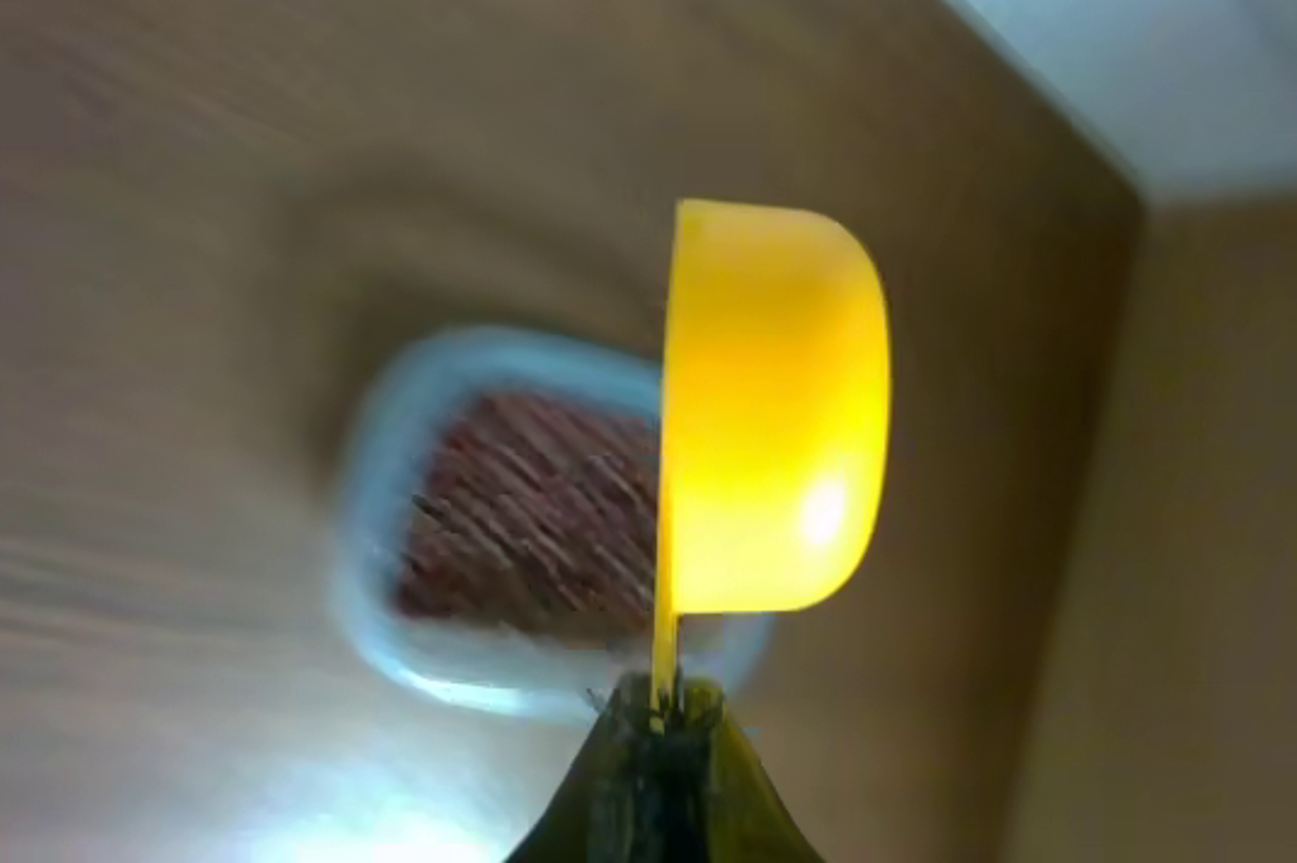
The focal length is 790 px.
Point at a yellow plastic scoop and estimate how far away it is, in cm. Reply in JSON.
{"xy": [776, 321], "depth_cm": 10.3}
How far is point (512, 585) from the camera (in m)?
0.29
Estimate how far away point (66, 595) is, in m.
0.25
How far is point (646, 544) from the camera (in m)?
0.33
